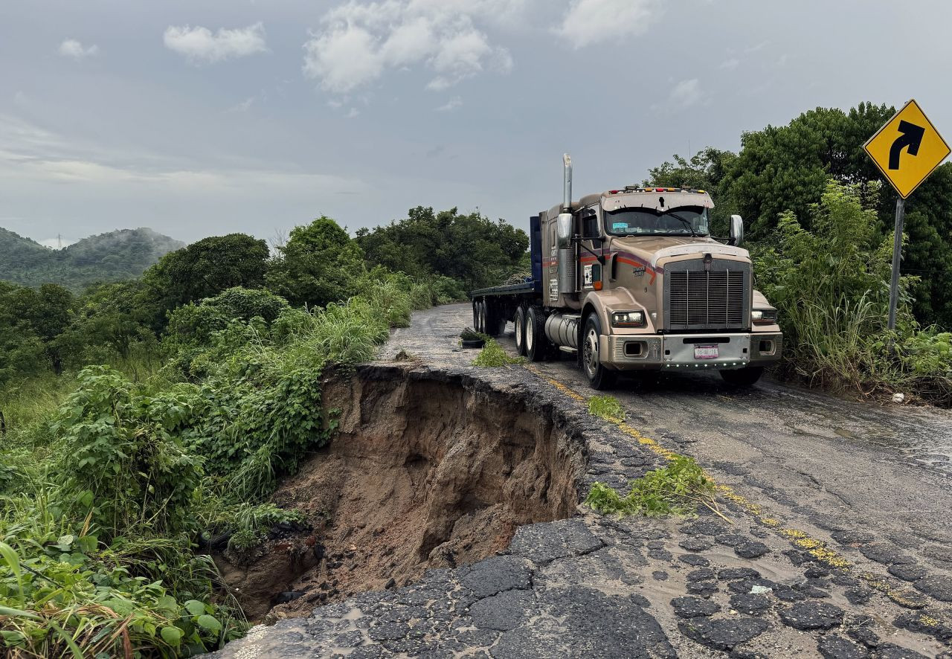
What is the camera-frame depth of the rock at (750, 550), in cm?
361.9
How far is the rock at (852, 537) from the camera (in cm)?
378.5
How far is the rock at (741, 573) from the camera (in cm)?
334.2
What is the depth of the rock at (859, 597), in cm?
308.6
